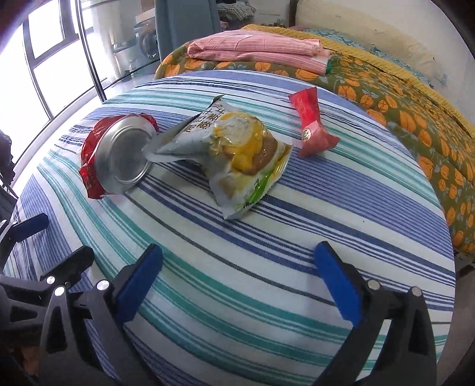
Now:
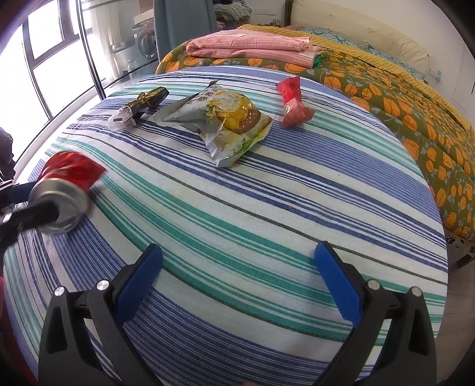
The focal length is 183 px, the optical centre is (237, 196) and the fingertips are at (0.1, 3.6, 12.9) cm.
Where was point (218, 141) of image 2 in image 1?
[226, 186]
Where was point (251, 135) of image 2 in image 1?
[265, 172]
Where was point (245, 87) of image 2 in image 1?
[253, 98]
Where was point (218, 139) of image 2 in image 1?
[226, 182]
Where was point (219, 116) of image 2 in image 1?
[226, 153]
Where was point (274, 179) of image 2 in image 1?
[293, 233]
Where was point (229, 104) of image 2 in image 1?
[239, 133]
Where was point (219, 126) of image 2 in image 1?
[227, 166]
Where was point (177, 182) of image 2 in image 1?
[177, 234]
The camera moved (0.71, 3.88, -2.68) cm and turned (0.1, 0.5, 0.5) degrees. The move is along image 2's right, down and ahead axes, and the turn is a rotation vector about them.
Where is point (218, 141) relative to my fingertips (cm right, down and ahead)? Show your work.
In image 1: (226, 186)
Lens distortion: small
With the camera's turn undone = (226, 186) rotated by (-0.1, -0.5, -0.5) degrees = (224, 186)
Shift in y = 186 - 141 = 45 px
Pixels from centre = 186 - 196 = -10 px
Depth = (focal length * move down - pixels from centre * move ahead) / shift = (183 * 3.88 - (-10) * (-2.68)) / 45 = (710.04 - 26.8) / 45 = 683.24 / 45 = 15.2 cm
Right of the camera = (x - centre x) * depth / focal length = (218 - 237) * 15.2 / 183 = -1.6 cm
Down from the camera = (y - centre y) * depth / focal length = (141 - 196) * 15.2 / 183 = -4.6 cm
From the fingertips = (right, down, depth) - fingertips = (-1.6, -4.6, 15.2) - (0.1, 3.6, 12.9) = (-1.7, -8.2, 2.3) cm
Is that point where the fingertips would close? no
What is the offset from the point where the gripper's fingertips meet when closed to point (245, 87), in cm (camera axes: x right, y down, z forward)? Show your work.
In image 1: (253, 98)
Lens distortion: too large to triangulate
Depth by eye: about 25.9 cm
Right of the camera: about 1.3 cm
Down from the camera: about -17.7 cm
From the fingertips = (right, down, depth) - fingertips = (1.3, -17.7, 25.9) - (0.1, 3.6, 12.9) = (1.2, -21.3, 13.0) cm
Is that point where the fingertips would close? no
